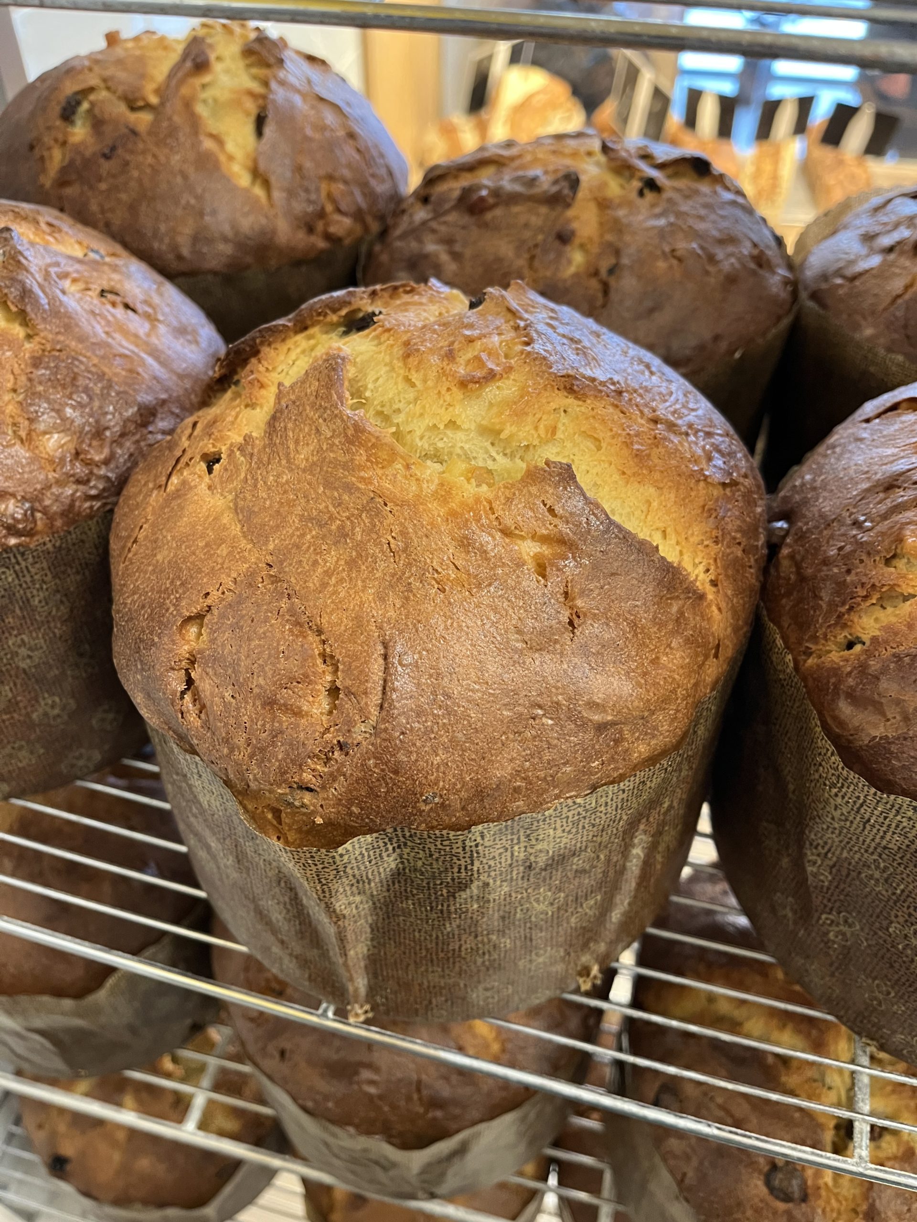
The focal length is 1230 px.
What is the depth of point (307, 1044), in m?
0.444
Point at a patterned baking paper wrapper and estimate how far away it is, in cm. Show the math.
Position in the image: (451, 891)
Opposite edges: (217, 911), (676, 871)
Size in pixels = sqrt((676 - 217)**2 + (911 - 871)**2) = 461 px
Actual size ~ 13.1 cm
Distance = focal length * actual size / size in pixels = 1230 * 13.1 / 461 = 35.0 cm
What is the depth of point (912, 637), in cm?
30.7
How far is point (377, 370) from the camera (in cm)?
34.1
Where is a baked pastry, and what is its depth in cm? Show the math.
Position in the image: (435, 639)
Opposite edges: (405, 1018), (460, 297)
Size in pixels = sqrt((460 - 405)**2 + (1018 - 297)**2) = 723 px
Actual size ~ 19.2 cm
Distance = focal length * actual size / size in pixels = 1230 * 19.2 / 723 = 32.7 cm
